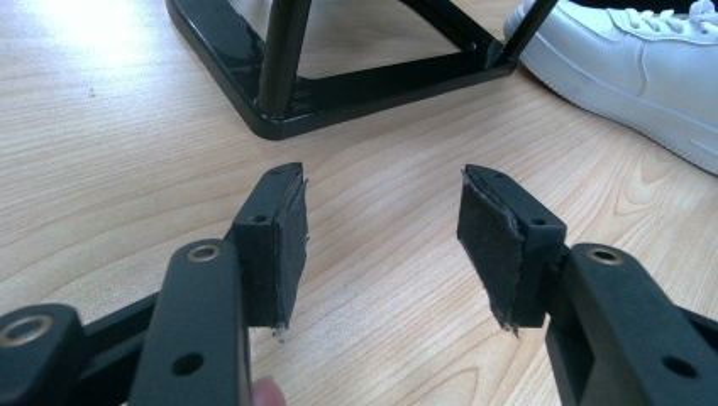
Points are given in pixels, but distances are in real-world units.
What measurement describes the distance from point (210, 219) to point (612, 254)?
0.469 ft

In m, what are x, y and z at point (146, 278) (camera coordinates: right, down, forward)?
(-0.079, 0.028, 0.136)

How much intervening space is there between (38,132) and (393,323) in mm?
174

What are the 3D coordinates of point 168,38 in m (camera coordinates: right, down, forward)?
(-0.115, -0.100, 0.221)

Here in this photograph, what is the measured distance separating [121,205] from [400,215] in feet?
0.421

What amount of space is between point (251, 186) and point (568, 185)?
22.2 cm

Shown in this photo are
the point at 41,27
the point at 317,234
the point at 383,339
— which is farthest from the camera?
the point at 41,27

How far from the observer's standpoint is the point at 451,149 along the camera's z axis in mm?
244

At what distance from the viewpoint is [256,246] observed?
8.0cm

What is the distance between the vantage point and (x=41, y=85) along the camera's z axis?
0.564 ft

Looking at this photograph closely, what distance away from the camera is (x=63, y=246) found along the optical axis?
133 mm

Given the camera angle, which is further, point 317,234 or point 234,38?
point 234,38

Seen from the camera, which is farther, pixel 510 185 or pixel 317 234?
pixel 317 234

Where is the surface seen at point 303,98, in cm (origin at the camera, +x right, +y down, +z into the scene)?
(-3.0, -5.9, 20.9)

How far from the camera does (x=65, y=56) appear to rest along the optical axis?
0.613 ft

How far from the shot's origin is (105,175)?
0.509ft

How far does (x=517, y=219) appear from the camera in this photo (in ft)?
0.269

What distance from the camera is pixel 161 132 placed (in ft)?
0.583

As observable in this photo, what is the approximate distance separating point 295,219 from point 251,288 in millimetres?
21

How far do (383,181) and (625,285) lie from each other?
0.149 metres

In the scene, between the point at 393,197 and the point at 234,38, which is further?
the point at 234,38

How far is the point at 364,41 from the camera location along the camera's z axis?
0.291 m

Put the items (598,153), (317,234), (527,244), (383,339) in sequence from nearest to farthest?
(527,244) → (383,339) → (317,234) → (598,153)
